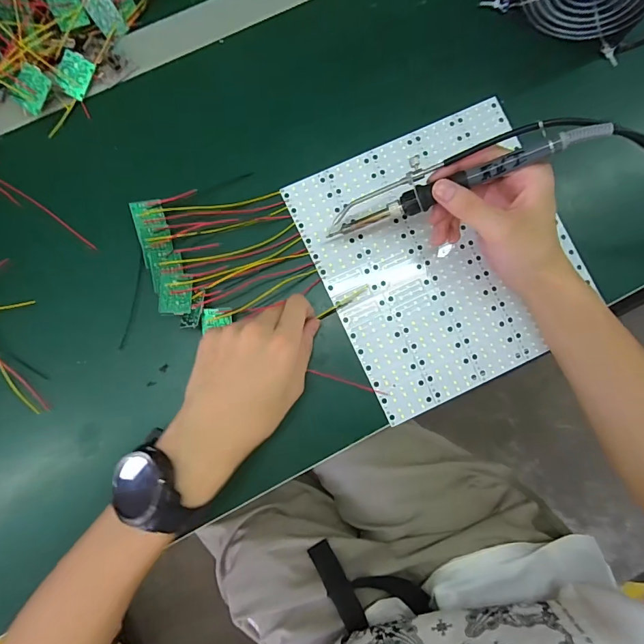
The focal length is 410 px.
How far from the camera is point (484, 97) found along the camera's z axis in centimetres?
39.3

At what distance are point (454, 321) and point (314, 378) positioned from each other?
0.454 ft

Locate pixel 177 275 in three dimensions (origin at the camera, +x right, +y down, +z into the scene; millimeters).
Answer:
(-126, -41, 355)

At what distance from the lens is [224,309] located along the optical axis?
13.74 inches

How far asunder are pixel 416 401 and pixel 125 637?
1110 mm

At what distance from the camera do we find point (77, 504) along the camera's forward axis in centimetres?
34.1

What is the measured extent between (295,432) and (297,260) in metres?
0.155

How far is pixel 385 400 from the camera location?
1.181ft

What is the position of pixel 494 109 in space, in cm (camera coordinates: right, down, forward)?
(16.7, -20.6, 39.3)

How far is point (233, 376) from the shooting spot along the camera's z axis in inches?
11.39

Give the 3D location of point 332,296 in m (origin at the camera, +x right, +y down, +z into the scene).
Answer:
(0.010, -0.023, 0.367)

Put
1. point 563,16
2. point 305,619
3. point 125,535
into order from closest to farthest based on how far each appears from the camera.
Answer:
point 125,535, point 563,16, point 305,619

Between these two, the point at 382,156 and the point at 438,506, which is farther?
the point at 438,506

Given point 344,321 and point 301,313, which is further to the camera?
point 344,321

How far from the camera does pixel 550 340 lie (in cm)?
35.9

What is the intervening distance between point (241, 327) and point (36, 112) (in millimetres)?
283

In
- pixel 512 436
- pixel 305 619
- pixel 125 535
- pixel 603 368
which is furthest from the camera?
pixel 512 436

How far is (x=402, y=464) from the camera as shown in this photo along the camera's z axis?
0.492 meters

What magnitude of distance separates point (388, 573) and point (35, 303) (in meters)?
0.437

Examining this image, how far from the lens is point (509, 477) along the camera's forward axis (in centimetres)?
56.0

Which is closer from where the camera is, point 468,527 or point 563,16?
point 563,16

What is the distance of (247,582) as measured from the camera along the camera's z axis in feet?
1.559

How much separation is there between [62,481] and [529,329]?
42.9 cm
